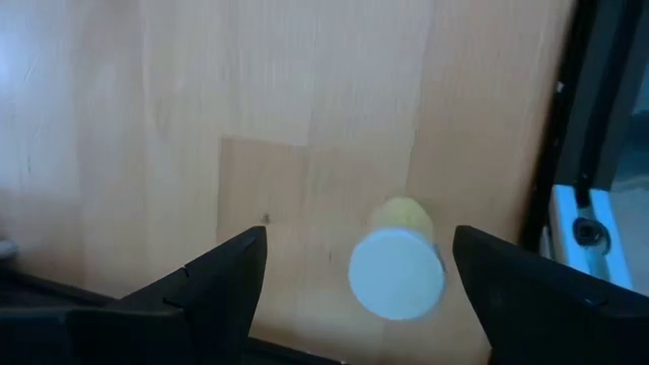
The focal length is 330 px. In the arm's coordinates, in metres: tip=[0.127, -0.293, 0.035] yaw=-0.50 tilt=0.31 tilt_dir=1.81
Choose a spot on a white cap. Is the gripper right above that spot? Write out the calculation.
White cap: at (398, 275)
Going straight down, the gripper lands at: (357, 242)
Offset right in the image: about 0.014 m
Offset up in the image: about -0.003 m
Image right, in the arm's axes = (cos(yaw), sin(yaw)) = (cos(-0.50), sin(-0.50)) = (0.878, -0.479)
Image up, in the arm's axes = (-sin(yaw), cos(yaw)) = (0.479, 0.878)
Move = offset right * image right + offset up * image up = 0.014 * (0.878, -0.479) + (-0.003) * (0.479, 0.878) = (0.011, -0.009) m
Target = tip + move = (0.127, -0.293) + (0.011, -0.009) = (0.138, -0.302) m
Length of the move = sqrt(0.011^2 + (-0.009)^2) = 0.014 m
Lined up (within 0.02 m)? 0.014 < 0.02, so yes
